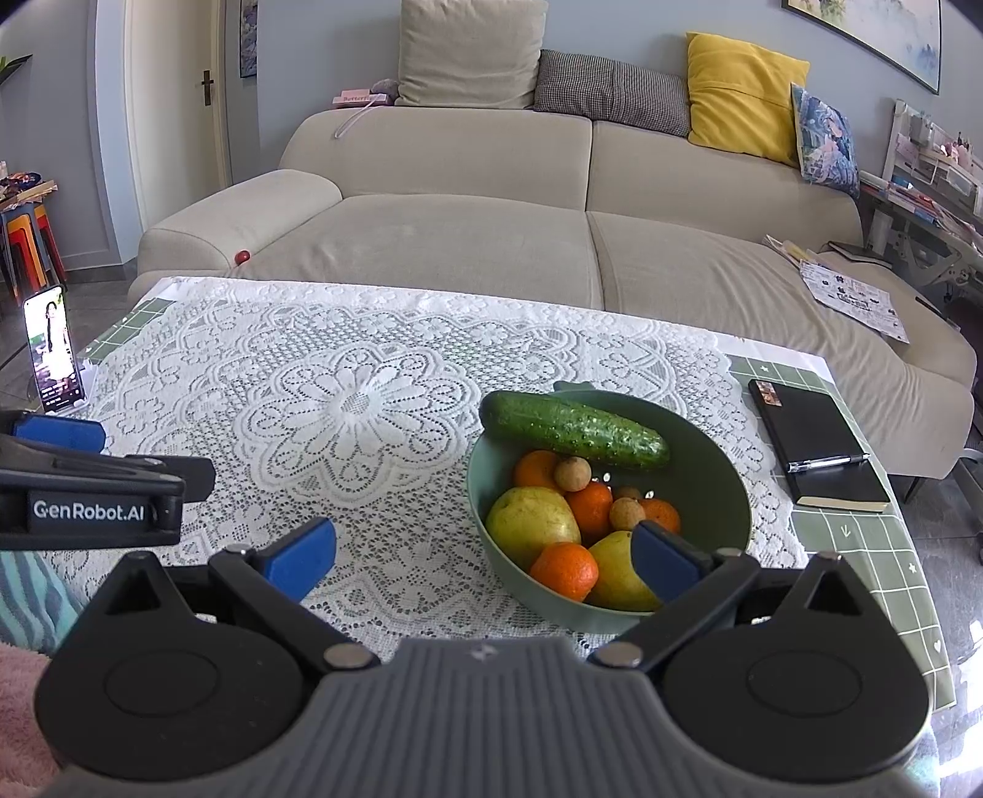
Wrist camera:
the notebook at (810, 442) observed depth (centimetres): 43.0
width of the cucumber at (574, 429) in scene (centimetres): 3.9
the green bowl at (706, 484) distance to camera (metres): 0.324
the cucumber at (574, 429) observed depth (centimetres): 31.7
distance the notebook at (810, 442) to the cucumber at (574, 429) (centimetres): 33.0
